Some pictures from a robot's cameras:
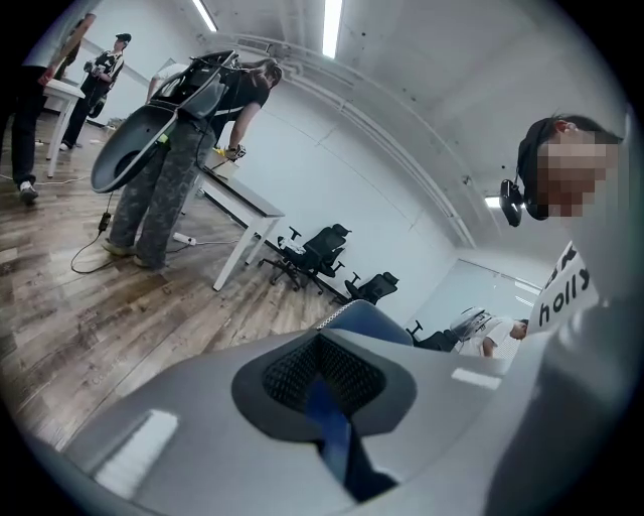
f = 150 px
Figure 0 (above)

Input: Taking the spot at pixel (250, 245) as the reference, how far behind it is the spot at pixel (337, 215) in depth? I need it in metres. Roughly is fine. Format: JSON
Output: {"answer_m": 0.4}
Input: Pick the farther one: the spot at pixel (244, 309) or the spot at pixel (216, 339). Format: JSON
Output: {"answer": "spot at pixel (244, 309)"}
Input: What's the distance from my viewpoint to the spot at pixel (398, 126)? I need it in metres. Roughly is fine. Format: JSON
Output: {"answer_m": 2.1}
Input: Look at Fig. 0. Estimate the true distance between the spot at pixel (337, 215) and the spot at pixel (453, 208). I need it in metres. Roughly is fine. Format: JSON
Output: {"answer_m": 2.1}
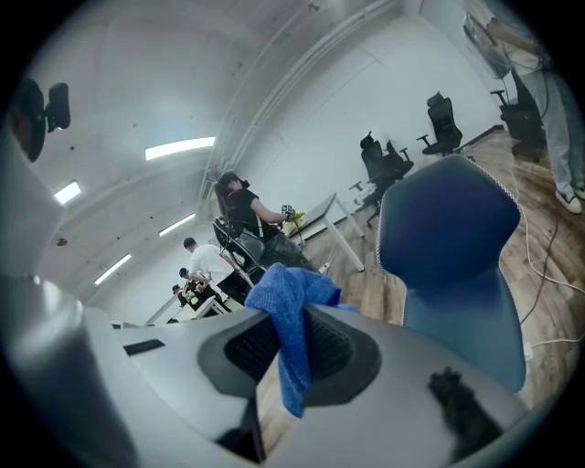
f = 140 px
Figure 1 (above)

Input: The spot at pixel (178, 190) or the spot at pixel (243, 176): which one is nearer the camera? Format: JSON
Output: {"answer": "spot at pixel (178, 190)"}
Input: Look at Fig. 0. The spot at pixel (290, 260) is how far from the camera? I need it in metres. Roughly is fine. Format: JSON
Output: {"answer_m": 1.8}
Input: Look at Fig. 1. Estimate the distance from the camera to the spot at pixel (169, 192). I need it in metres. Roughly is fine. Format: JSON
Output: {"answer_m": 2.6}
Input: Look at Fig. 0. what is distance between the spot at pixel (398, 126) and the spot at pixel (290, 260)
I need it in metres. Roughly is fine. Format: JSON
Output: {"answer_m": 3.0}
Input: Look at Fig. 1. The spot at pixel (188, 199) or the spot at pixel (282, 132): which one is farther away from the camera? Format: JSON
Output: {"answer": "spot at pixel (188, 199)"}
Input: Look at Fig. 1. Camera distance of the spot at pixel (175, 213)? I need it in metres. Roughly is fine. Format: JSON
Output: {"answer_m": 3.4}
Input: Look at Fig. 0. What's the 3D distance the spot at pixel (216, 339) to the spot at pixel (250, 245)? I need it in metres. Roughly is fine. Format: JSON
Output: {"answer_m": 1.7}
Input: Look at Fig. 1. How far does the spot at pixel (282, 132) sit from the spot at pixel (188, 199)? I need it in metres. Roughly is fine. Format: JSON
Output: {"answer_m": 3.2}
